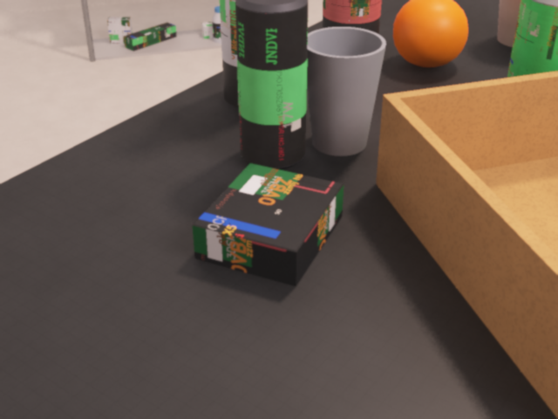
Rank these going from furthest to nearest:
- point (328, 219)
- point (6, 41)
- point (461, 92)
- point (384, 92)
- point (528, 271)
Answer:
point (6, 41) → point (384, 92) → point (461, 92) → point (328, 219) → point (528, 271)

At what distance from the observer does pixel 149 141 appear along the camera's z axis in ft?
2.124

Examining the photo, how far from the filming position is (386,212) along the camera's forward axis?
55.7 cm

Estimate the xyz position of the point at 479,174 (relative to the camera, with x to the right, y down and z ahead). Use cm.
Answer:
(15.7, -2.8, 59.6)

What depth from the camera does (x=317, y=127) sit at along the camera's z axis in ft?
2.033

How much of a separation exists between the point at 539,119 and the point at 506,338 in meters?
0.225

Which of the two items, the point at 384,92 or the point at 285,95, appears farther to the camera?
the point at 384,92

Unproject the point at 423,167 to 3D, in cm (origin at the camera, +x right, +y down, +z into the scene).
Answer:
(9.5, -2.8, 50.4)

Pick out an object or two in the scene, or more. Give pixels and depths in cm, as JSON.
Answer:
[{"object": "can", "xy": [272, 80], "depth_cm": 56.0}]

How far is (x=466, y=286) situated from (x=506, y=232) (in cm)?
6.7

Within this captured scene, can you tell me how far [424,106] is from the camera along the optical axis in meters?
0.554

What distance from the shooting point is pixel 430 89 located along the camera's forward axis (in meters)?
0.556

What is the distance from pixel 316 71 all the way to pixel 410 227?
0.142 meters

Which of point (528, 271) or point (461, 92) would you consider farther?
point (461, 92)

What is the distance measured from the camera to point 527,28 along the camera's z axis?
0.603 m

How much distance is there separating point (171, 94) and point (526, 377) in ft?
6.428

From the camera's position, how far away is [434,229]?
0.503 meters

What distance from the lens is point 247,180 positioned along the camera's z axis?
540mm
